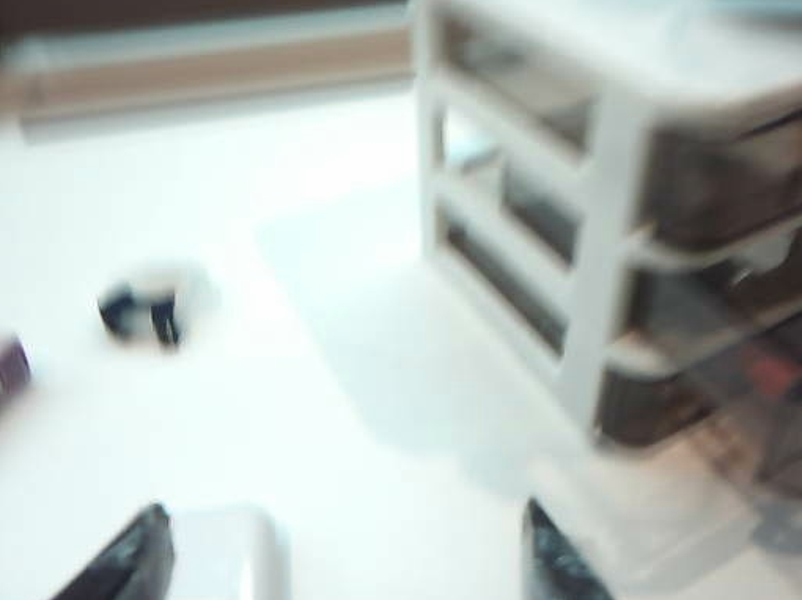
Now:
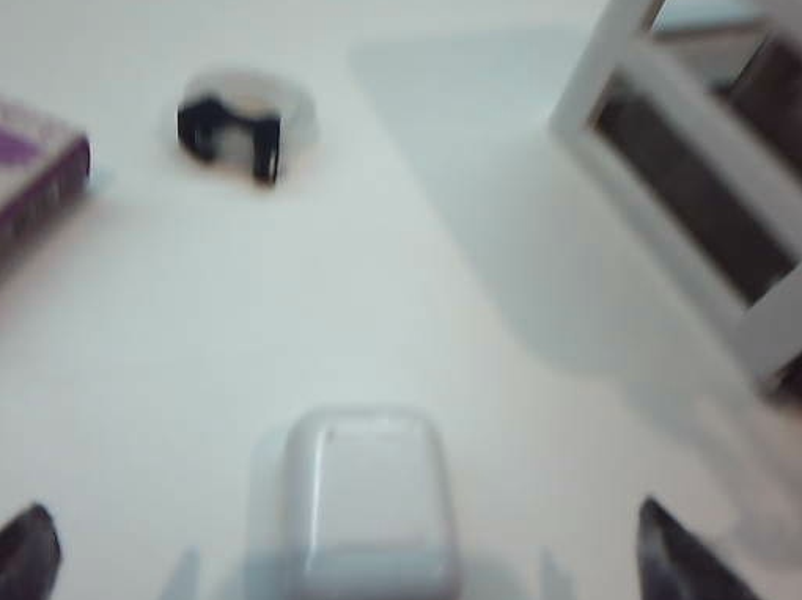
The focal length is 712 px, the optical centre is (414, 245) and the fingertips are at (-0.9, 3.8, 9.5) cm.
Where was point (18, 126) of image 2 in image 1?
out of view
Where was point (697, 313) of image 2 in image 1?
[538, 384]
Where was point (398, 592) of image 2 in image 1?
out of view
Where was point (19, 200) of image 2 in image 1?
out of view
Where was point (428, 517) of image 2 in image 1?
[244, 591]
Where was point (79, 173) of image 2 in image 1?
[19, 367]
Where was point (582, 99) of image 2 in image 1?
[428, 227]
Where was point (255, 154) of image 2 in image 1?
[157, 326]
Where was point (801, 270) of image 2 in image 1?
[570, 326]
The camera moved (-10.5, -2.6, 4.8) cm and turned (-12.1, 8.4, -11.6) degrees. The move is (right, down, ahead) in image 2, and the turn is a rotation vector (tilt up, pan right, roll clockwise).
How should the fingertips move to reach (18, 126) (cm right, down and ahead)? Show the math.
Same point in image 1: out of view, so can't triangulate
Estimated depth ≈ 21.6 cm
Right of the camera = (x - centre x) · depth / focal length = (18 - 414) · 21.6 / 712 = -12.0 cm
Down from the camera = (y - centre y) · depth / focal length = (126 - 245) · 21.6 / 712 = -3.6 cm
Offset = (right, down, depth) - fingertips = (-12.0, -3.6, 21.6) - (-0.9, 3.8, 9.5) = (-11.1, -7.4, 12.1) cm
Between the fingers? no
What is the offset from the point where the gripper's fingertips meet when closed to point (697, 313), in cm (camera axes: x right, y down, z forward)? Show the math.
Same point in image 1: (538, 384)
Lens distortion: small
Without the rotation = (538, 384) rotated by (12.1, -8.4, 11.6) degrees = (417, 243)
Shift in x = 417 - 697 = -280 px
Pixels from centre = 417 - 414 = 3 px
Depth = (focal length · move right - pixels from centre · move ahead) / shift = (712 · (-10.5) - 3 · 4.8) / (-280) = (-7476 - 14.4) / (-280) = -7490.4 / (-280) = 26.8 cm
Right of the camera = (x - centre x) · depth / focal length = (697 - 414) · 26.8 / 712 = 10.7 cm
Down from the camera = (y - centre y) · depth / focal length = (313 - 245) · 26.8 / 712 = 2.6 cm
Offset = (right, down, depth) - fingertips = (10.7, 2.6, 26.8) - (-0.9, 3.8, 9.5) = (11.6, -1.2, 17.3) cm
Between the fingers? no
